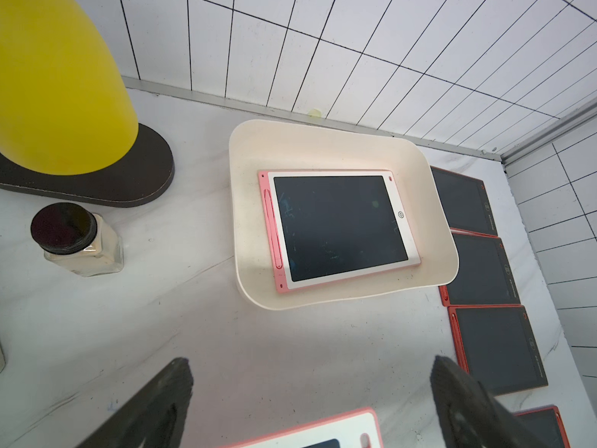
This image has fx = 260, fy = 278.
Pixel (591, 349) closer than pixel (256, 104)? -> No.
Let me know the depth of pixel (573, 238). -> Approximately 0.607m.
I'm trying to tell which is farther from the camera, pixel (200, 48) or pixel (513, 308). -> Pixel (513, 308).
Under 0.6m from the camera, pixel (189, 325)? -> Yes.
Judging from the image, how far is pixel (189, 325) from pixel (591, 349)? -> Approximately 0.858m.
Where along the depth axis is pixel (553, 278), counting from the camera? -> Approximately 0.642m.
